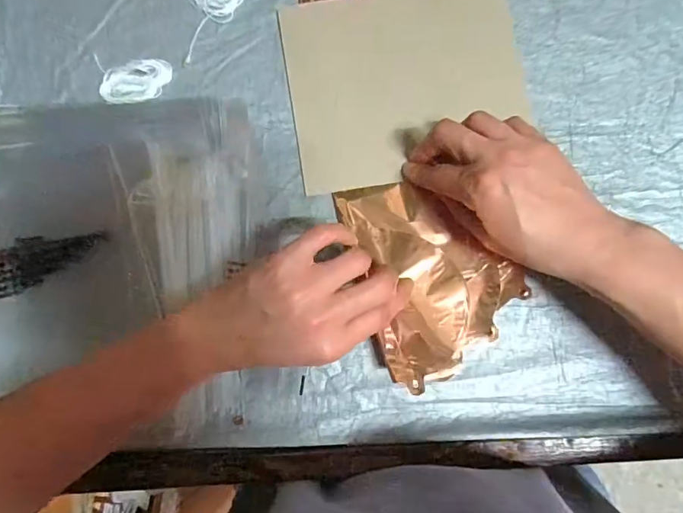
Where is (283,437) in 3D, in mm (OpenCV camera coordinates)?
(-44, 139, 357)

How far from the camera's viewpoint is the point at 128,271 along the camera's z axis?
35.5 centimetres

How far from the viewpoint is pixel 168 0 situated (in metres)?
0.398

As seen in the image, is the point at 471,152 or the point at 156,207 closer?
the point at 471,152

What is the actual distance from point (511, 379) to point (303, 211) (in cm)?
21.2

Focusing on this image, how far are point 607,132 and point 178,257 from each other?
0.358 m

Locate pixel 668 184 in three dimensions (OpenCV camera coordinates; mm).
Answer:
(261, -58, 342)

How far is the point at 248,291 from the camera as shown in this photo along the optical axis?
293 millimetres

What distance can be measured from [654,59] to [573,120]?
8.3 cm

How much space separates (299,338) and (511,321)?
17.1cm

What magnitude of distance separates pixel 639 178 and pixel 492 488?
0.854ft

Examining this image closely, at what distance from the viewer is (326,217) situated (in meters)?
0.371

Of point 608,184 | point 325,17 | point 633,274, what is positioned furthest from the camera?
point 325,17

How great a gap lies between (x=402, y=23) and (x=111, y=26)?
0.254m

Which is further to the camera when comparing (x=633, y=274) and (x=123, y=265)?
(x=123, y=265)

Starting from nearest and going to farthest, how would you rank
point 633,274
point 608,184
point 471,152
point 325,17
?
point 633,274 → point 471,152 → point 608,184 → point 325,17

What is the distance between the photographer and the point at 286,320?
0.932 feet

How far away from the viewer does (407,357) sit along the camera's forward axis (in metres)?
0.329

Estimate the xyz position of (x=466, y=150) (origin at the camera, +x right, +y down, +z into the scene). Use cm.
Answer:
(8.6, -7.2, 30.2)

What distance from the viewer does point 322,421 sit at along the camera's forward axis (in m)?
0.355

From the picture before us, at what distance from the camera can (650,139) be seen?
34.8 centimetres

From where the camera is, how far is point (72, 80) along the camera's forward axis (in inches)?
15.87
